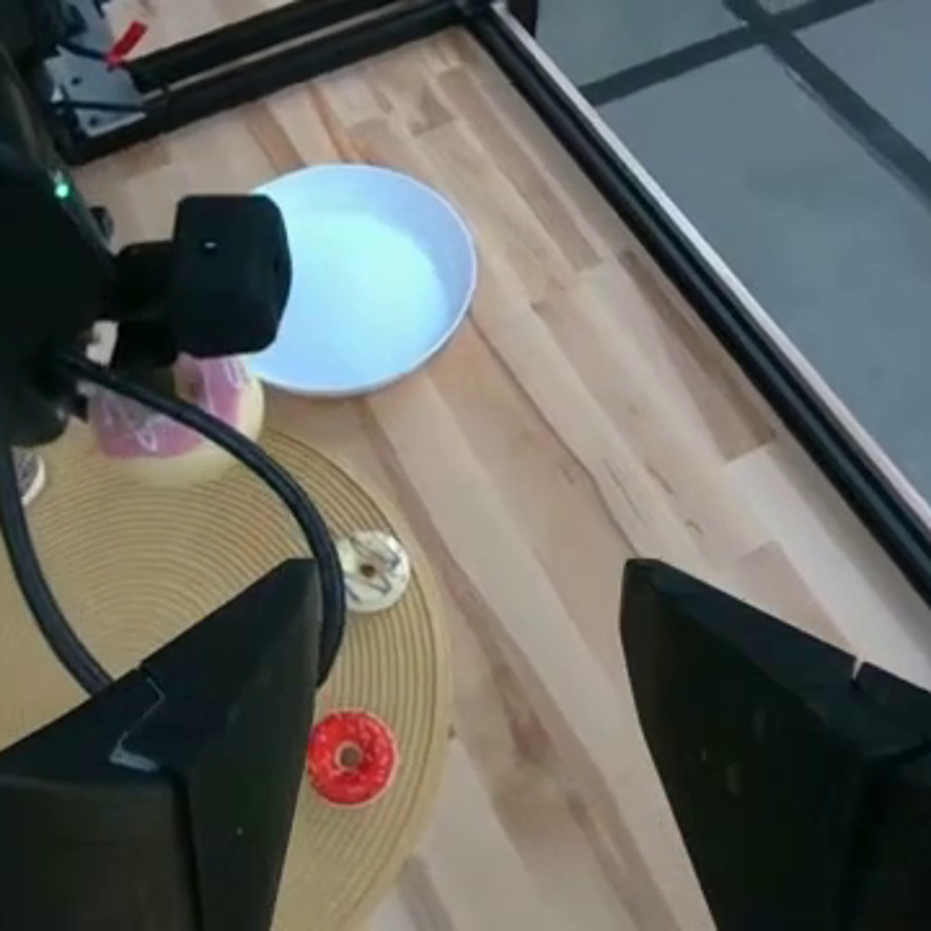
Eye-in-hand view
[request] Once the picture is given a quarter turn to the left, is the red donut @ (350, 748) positioned lower or higher than the pale donut @ (156, 448)?
[reply] Higher
[request] Suppose the camera were aimed squarely at the red donut @ (350, 748). Which way, left or right, should it pan to center the pale donut @ (156, 448)?
[reply] Left
